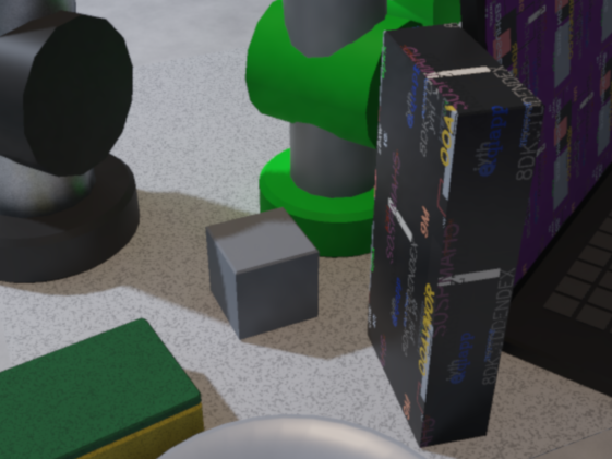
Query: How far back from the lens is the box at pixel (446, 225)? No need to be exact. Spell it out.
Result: Fourteen inches
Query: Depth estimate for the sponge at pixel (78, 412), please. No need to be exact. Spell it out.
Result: Sixteen inches
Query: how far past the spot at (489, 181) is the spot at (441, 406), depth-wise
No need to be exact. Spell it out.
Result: Three inches
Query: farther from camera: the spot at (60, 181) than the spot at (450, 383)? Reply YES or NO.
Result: YES
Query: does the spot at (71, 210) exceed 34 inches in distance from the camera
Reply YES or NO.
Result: NO
